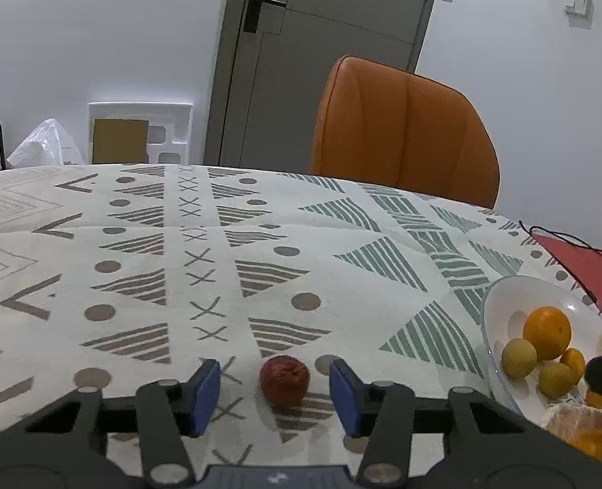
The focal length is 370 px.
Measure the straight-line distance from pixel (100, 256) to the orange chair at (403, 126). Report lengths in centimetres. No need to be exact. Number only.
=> 65
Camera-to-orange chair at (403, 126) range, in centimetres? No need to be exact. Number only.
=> 70
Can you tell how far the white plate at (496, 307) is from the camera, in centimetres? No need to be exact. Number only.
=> 22
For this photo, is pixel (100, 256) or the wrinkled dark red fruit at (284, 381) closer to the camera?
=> wrinkled dark red fruit at (284, 381)
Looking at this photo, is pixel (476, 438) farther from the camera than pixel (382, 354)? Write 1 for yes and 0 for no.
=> 0
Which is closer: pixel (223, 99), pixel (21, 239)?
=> pixel (21, 239)
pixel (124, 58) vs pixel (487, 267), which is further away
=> pixel (124, 58)
